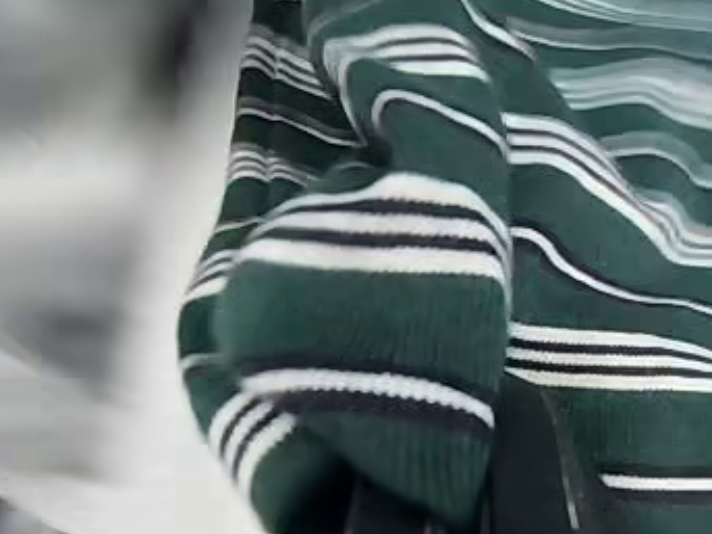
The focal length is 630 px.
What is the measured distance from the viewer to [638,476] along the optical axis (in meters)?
0.089

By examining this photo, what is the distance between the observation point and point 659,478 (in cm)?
8.9

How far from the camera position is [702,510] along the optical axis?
8.7 centimetres

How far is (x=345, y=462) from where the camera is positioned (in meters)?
0.063

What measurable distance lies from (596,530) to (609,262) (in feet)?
0.235

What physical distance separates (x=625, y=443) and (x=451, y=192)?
0.049 meters

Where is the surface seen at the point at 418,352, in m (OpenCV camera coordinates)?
(0.006, 0.009, 0.066)

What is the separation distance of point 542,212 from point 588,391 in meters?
0.037

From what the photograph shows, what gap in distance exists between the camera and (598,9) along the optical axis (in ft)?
0.577

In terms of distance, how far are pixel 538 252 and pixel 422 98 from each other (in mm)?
36

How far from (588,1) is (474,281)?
137mm

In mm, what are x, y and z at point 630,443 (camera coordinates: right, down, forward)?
(43, 27, 92)

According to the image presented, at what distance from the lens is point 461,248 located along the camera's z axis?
0.073 meters

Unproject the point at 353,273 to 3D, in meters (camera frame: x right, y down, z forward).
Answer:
(0.000, 0.001, 0.071)

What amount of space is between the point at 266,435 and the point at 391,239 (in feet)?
0.085

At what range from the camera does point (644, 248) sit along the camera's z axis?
0.392 feet

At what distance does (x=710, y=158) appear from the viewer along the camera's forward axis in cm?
14.2

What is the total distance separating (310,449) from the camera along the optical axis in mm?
63
